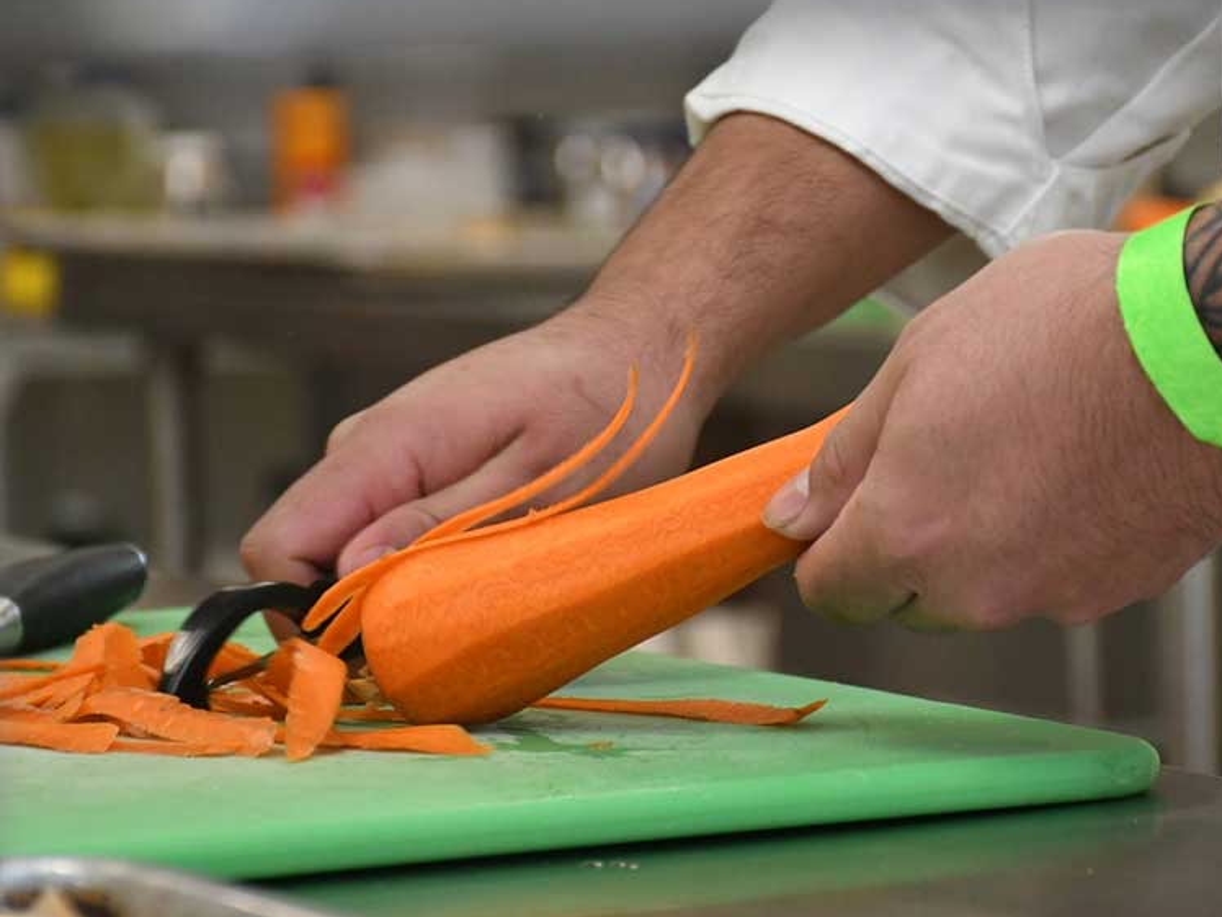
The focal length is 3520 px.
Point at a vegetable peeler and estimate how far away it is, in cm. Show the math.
Position in the image: (221, 631)
Opposite edges: (159, 680), (330, 574)
Span in pixels = sqrt((330 - 159)^2 + (680 - 574)^2) = 201 px
Actual span ≈ 6.5 cm
Distance = focal length * actual span / span in pixels = 3520 * 6.5 / 201 = 113.8 cm
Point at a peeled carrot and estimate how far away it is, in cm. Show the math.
Position in the image: (561, 581)
Opposite edges: (370, 659), (835, 419)
Span in pixels = sqrt((835 - 370)^2 + (659 - 419)^2) = 523 px
Actual span ≈ 16.8 cm
Distance = focal length * actual span / span in pixels = 3520 * 16.8 / 523 = 113.1 cm
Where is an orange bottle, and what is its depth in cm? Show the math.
Position in the image: (309, 144)
Opposite edges: (301, 208), (319, 72)
Span in pixels = sqrt((319 - 301)^2 + (208 - 72)^2) = 137 px
Actual span ≈ 14.8 cm
Distance = focal length * actual span / span in pixels = 3520 * 14.8 / 137 = 380.3 cm
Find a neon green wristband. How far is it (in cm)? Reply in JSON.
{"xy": [1196, 353], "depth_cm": 101.9}
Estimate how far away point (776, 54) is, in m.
1.370
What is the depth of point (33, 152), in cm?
360.9
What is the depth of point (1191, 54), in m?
1.415
